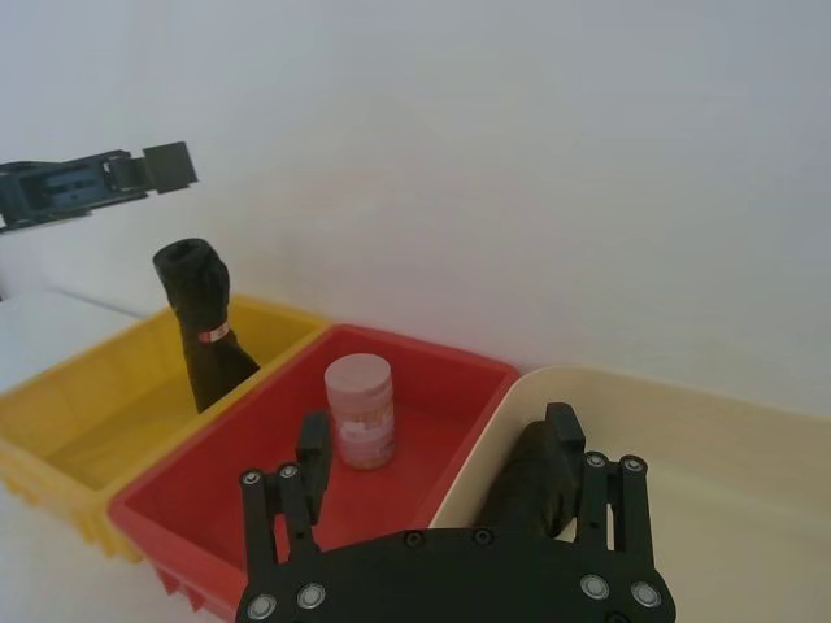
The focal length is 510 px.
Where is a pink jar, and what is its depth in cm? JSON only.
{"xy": [359, 379], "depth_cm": 37.5}
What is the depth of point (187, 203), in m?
0.520
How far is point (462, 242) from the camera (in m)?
0.399
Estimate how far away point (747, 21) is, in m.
0.260
